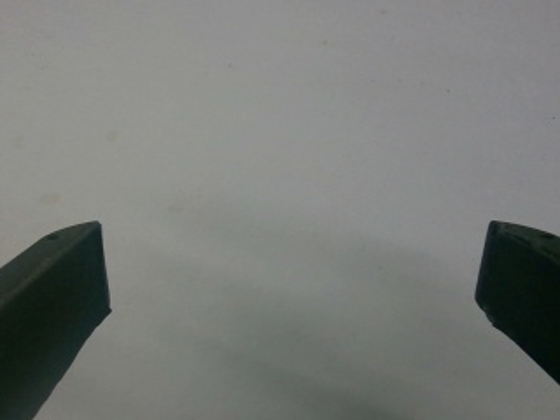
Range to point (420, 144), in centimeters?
Roughly 19 cm
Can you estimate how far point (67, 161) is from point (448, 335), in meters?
Roughly 0.18 m
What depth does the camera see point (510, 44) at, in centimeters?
Roughly 24 cm
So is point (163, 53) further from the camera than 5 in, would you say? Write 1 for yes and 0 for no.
1
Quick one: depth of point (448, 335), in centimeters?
Roughly 14 cm
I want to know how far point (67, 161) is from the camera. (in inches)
Roughly 7 in
